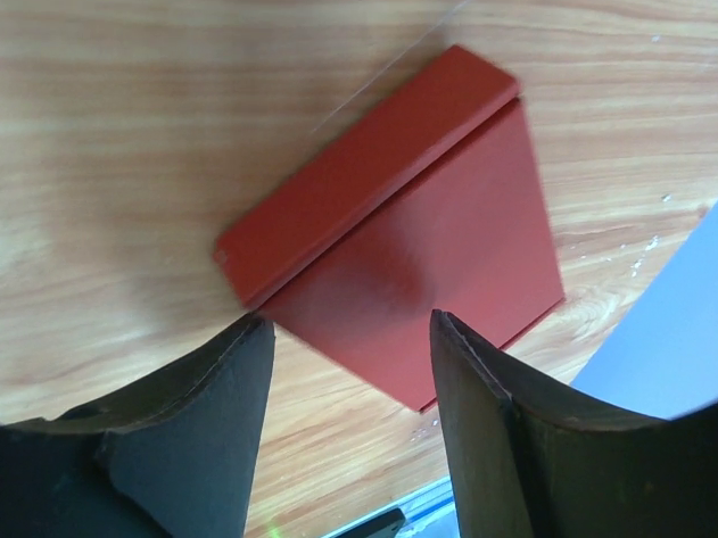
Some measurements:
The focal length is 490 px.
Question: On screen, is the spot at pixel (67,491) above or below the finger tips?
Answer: Below

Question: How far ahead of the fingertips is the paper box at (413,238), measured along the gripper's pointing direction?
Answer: 0.6cm

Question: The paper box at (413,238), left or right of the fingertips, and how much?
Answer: Right: 2.2cm

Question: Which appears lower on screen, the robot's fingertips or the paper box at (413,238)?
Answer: The robot's fingertips

